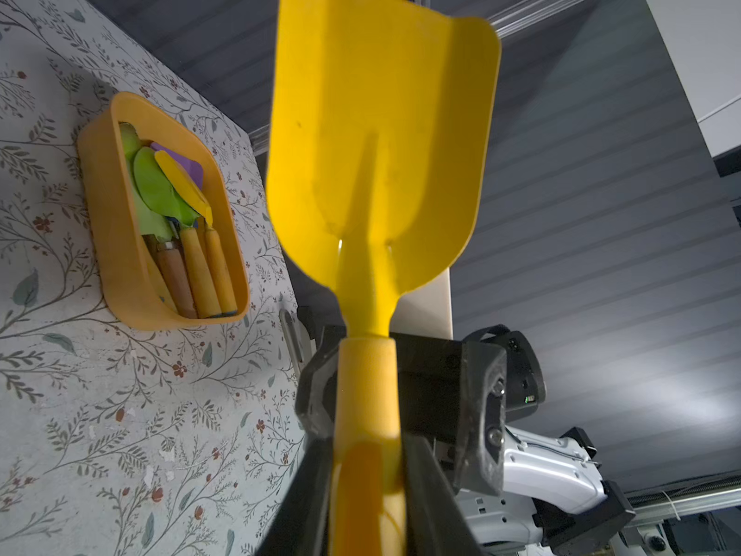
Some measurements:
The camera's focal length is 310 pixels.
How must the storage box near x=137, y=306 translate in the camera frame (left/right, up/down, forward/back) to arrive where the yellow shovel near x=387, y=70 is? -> right 21.5 centimeters, then up 9.4 centimeters, then back 17.4 centimeters
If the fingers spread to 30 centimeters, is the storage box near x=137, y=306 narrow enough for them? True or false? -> true
